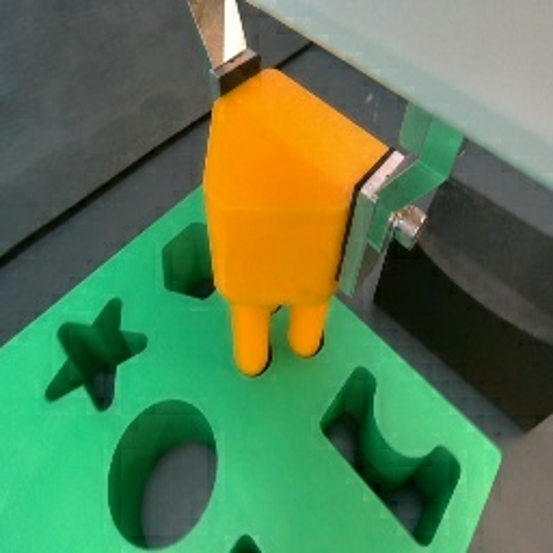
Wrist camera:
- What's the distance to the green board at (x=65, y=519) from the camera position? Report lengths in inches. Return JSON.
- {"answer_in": 5.9}
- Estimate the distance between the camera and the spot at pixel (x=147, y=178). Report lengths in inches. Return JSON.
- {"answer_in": 13.3}
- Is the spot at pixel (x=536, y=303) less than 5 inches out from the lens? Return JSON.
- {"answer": false}
